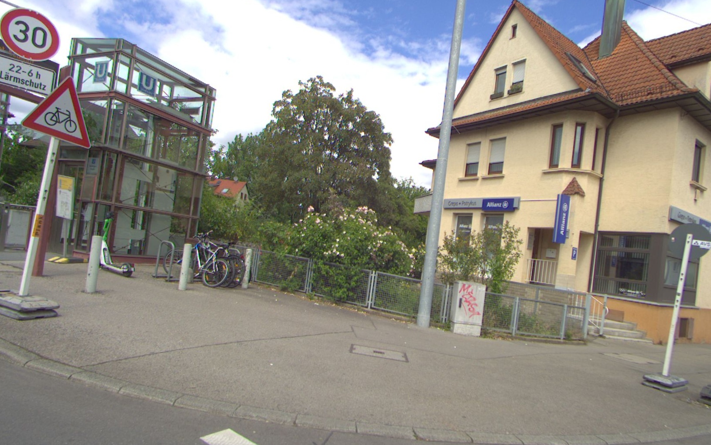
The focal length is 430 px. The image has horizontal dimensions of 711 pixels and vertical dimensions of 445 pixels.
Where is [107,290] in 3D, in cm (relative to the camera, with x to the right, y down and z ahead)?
(-407, 108, 717)

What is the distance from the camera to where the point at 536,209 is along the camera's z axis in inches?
617

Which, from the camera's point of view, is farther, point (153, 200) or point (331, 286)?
point (153, 200)

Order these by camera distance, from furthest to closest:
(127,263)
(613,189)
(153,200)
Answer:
(613,189) > (153,200) > (127,263)

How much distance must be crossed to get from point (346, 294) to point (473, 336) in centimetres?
295

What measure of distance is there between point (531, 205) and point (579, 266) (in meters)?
2.78

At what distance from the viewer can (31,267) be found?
26.8ft

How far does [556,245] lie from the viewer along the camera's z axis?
16431mm

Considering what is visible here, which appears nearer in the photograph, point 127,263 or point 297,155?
point 127,263

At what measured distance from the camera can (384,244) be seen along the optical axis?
10.3m

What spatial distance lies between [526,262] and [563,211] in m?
2.49

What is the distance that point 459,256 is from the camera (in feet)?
34.1

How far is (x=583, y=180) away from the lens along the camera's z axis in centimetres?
1479

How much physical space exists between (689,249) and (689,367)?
183 inches

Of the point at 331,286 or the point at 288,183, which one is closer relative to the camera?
the point at 331,286

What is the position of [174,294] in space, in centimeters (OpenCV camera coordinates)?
(-325, 125, 780)

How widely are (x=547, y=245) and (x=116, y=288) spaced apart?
48.7ft

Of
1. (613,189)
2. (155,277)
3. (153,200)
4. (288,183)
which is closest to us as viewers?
(155,277)

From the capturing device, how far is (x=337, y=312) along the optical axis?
29.7 ft

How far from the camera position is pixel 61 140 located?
17.3 ft

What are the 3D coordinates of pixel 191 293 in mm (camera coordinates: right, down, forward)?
(-3110, 1304, 8202)

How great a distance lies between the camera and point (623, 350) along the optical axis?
11188 mm

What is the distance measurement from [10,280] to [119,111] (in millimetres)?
6411
